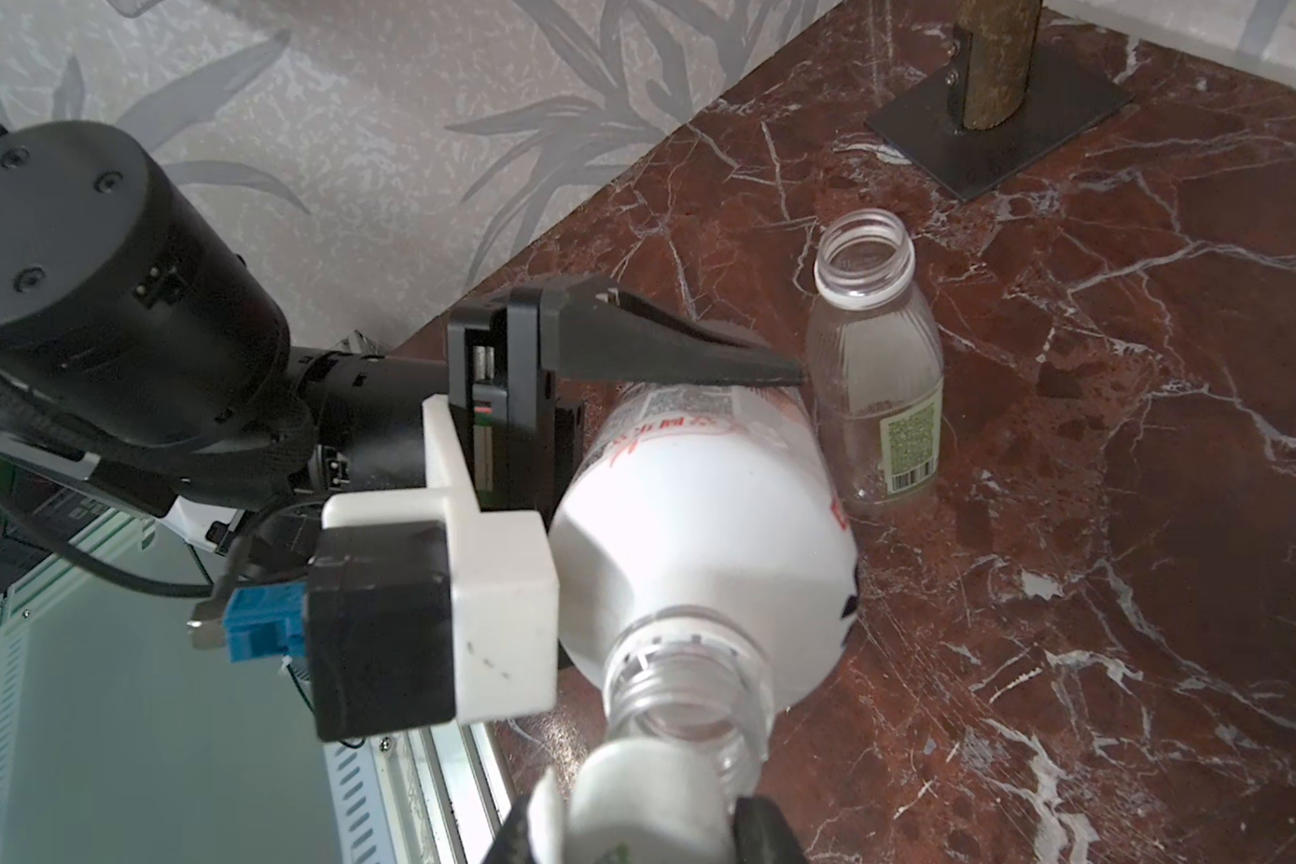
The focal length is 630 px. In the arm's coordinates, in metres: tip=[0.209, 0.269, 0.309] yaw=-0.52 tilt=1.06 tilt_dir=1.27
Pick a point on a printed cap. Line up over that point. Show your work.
Printed cap: at (638, 829)
Spot straight below the gripper: (644, 821)
Error right in the image ≈ 0.004 m
Error up in the image ≈ -0.001 m
Image right, in the arm's axes = (cos(yaw), sin(yaw)) = (cos(-0.52), sin(-0.52)) = (0.868, -0.497)
Image up, in the arm's axes = (-sin(yaw), cos(yaw)) = (0.497, 0.868)
Move = error right × image right + error up × image up = 0.004 × (0.868, -0.497) + (-0.001) × (0.497, 0.868) = (0.003, -0.003) m
Target = tip + move = (0.209, 0.269) + (0.003, -0.003) = (0.212, 0.266) m
Distance to move = √(0.003² + (-0.003)²) = 0.004 m
Lined up to begin with (within 0.02 m)? 0.004 < 0.02, so yes
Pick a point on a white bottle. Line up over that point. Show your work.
White bottle: at (705, 529)
Spot straight below the gripper: (644, 821)
Error right in the image ≈ 0.009 m
Error up in the image ≈ 0.051 m
Image right, in the arm's axes = (cos(yaw), sin(yaw)) = (cos(-0.52), sin(-0.52)) = (0.868, -0.497)
Image up, in the arm's axes = (-sin(yaw), cos(yaw)) = (0.497, 0.868)
Move = error right × image right + error up × image up = 0.009 × (0.868, -0.497) + 0.051 × (0.497, 0.868) = (0.033, 0.040) m
Target = tip + move = (0.209, 0.269) + (0.033, 0.040) = (0.242, 0.309) m
Distance to move = √(0.033² + 0.040²) = 0.052 m
Lined up to begin with (within 0.02 m)? 0.052 ≥ 0.02, so no
